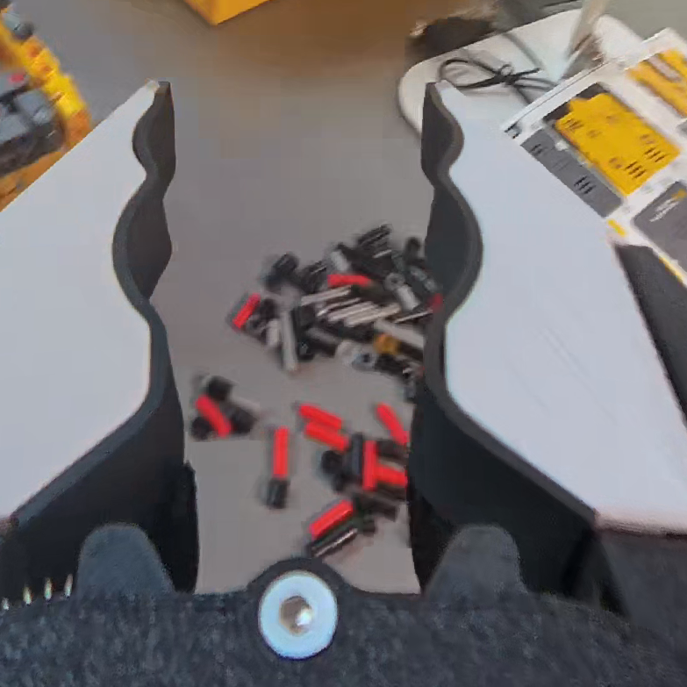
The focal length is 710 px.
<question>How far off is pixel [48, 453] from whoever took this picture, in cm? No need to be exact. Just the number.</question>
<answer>7</answer>
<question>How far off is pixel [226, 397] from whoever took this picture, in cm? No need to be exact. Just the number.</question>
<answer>27</answer>
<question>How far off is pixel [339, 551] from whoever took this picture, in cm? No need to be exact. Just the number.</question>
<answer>26</answer>
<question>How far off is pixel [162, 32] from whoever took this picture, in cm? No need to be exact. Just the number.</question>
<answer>34</answer>
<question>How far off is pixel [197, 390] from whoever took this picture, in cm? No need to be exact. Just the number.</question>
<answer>27</answer>
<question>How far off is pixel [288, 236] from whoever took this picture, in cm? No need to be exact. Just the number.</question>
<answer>30</answer>
